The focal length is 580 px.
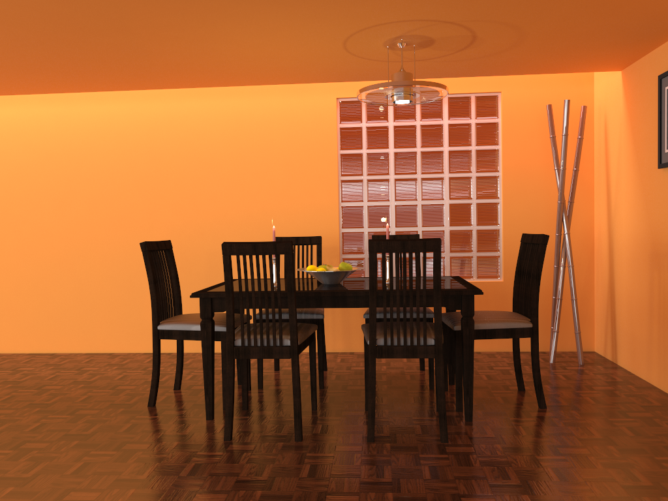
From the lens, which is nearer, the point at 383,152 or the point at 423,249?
the point at 423,249

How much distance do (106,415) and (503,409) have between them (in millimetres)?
1832

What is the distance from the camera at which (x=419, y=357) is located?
89.9 inches

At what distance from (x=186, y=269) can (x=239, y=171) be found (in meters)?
0.76

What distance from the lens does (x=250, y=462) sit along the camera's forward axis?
83.1 inches

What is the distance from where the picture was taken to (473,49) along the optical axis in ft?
9.36

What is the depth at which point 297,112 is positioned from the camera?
153 inches

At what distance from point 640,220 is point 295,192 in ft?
6.83

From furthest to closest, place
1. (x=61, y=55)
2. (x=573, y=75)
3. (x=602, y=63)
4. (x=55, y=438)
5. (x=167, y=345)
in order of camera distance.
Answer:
(x=167, y=345), (x=573, y=75), (x=602, y=63), (x=61, y=55), (x=55, y=438)

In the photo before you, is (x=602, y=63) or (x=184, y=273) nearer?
(x=602, y=63)

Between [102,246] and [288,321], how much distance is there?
174cm

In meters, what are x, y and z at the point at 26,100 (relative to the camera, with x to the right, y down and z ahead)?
(-2.15, -1.05, 4.04)

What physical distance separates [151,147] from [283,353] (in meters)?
2.26

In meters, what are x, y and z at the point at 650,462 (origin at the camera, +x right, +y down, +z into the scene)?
(1.12, 0.75, 2.04)

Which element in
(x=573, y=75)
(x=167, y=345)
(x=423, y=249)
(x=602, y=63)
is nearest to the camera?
(x=423, y=249)

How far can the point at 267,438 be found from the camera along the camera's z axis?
92.5 inches

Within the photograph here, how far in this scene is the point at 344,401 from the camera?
2823 millimetres

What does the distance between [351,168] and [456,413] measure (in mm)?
1873

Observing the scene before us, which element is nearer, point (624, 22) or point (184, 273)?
point (624, 22)

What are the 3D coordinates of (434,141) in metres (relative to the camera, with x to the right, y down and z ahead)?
(0.67, -0.73, 3.85)

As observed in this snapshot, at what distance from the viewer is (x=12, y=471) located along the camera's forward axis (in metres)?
2.07

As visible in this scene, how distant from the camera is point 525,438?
7.50 ft

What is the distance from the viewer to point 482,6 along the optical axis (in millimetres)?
2300
